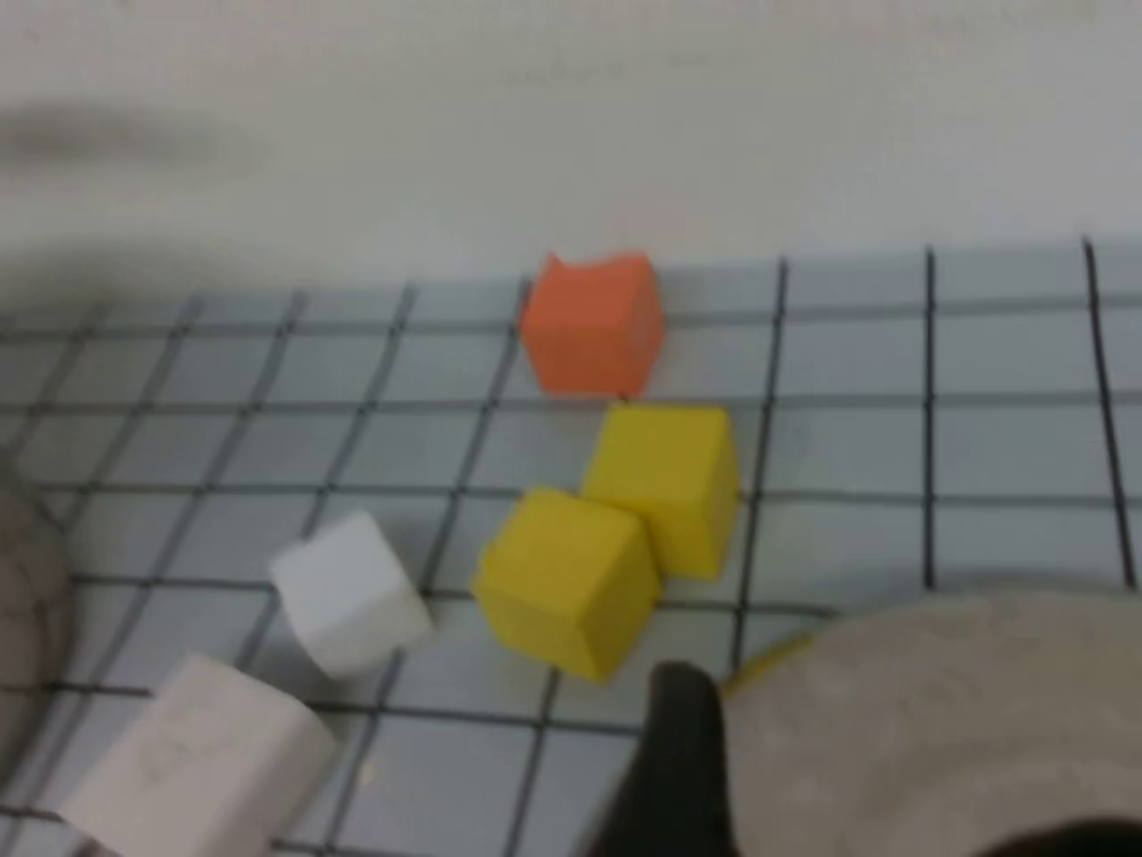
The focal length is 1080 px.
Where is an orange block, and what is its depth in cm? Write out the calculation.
Location: (593, 316)
Edge pixels: (592, 263), (592, 393)
Apparent span = 393 - 263 = 130 px
Physical span ~ 4.5 cm
Depth = focal length * physical span / apparent span = 1080 * 4.5 / 130 = 37.4 cm
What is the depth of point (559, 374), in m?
0.38
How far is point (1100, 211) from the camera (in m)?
0.37
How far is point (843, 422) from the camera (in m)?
0.35
